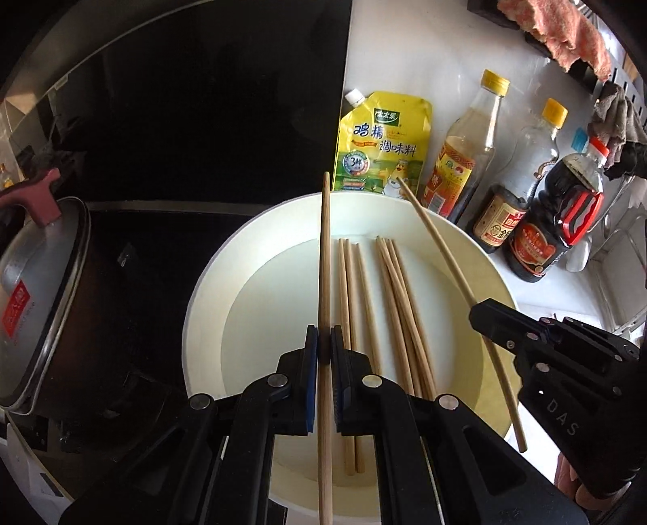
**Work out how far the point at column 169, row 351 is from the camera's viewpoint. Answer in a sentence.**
From where the picture was taken, the point at column 169, row 351 is about 18 centimetres away.

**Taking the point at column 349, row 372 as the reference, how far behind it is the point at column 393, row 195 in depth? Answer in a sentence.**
Measured from the camera, the point at column 393, row 195 sits behind the point at column 349, row 372 by 25 centimetres.

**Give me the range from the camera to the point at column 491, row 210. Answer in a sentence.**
Seen from the camera, the point at column 491, row 210 lies at a depth of 28 centimetres.

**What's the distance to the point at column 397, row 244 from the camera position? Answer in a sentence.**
Seen from the camera, the point at column 397, row 244 lies at a depth of 28 centimetres.

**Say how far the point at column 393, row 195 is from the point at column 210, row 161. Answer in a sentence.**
Between the point at column 393, row 195 and the point at column 210, row 161, the distance is 25 centimetres.

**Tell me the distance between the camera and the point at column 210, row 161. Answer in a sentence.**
The distance from the camera to the point at column 210, row 161 comes out to 27 centimetres.

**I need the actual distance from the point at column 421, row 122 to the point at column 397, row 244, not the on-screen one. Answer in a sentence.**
The distance separating the point at column 421, row 122 and the point at column 397, row 244 is roughly 17 centimetres.

